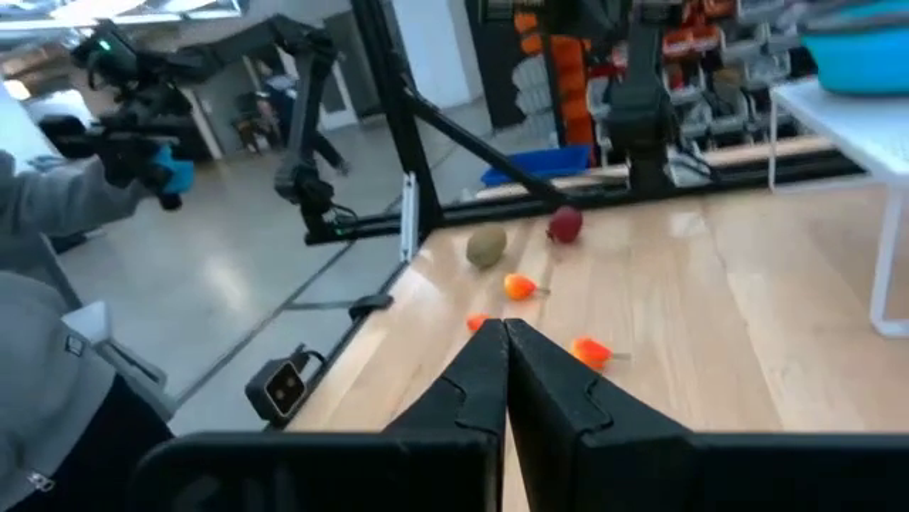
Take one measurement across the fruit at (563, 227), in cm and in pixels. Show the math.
True size ≈ 4.6 cm
Opposite edges: (559, 241), (570, 208)
Size in the image = √((570 − 559)² + (241 − 208)²) = 35 px
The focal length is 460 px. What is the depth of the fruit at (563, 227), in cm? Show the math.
Distance from the camera = focal length × true size / size in the image = 460 × 4.6 / 35 = 60.5 cm
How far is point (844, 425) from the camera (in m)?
0.302
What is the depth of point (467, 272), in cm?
63.9
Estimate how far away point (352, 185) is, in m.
4.355
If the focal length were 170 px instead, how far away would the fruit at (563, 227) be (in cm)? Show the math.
Distance from the camera = focal length × true size / size in the image = 170 × 4.6 / 35 = 22.3 cm
